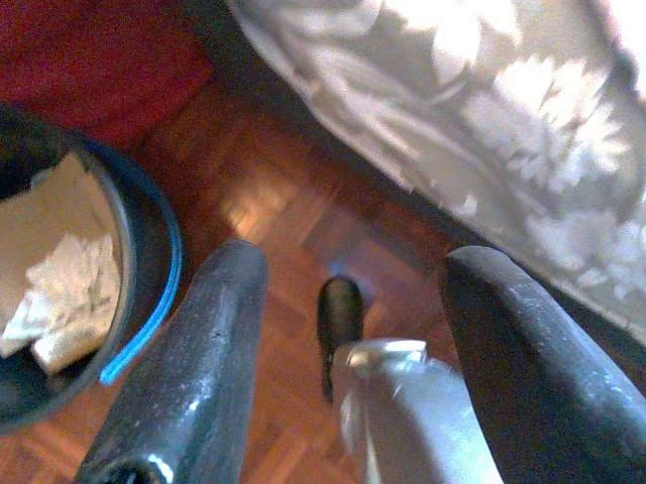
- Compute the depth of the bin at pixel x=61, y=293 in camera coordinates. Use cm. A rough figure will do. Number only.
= 50
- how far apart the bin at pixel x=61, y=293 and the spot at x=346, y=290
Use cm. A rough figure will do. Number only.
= 38
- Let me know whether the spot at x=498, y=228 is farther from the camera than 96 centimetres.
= No
